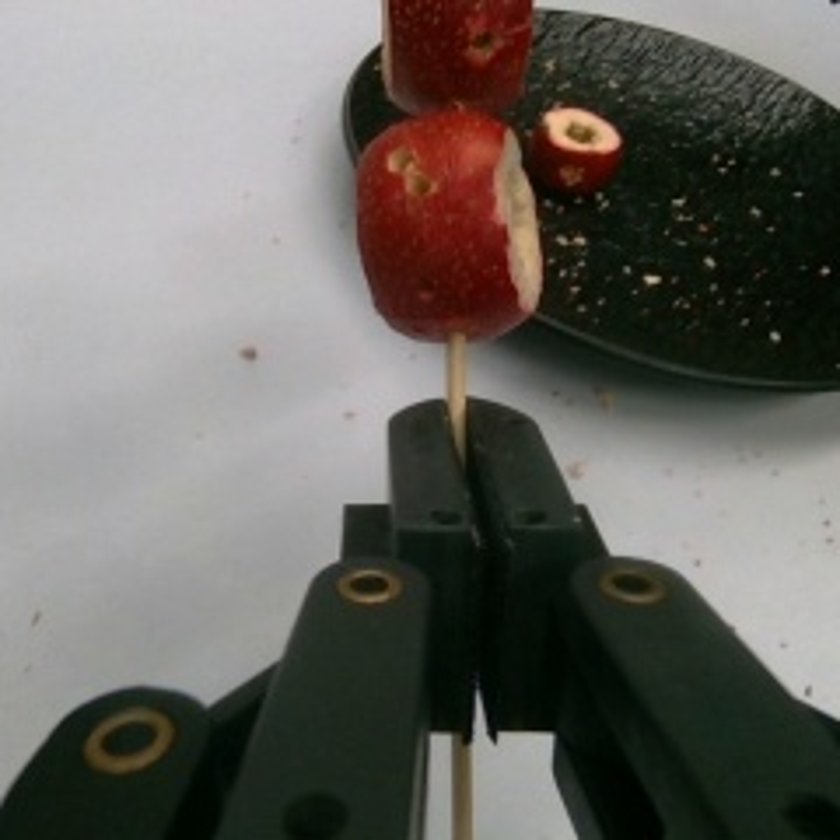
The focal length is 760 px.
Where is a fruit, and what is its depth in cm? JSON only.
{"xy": [446, 215], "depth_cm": 8.7}
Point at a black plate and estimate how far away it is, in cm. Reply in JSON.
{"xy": [757, 267], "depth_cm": 24.4}
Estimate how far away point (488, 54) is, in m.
0.096
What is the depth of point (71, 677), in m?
0.144
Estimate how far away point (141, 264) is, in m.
0.216
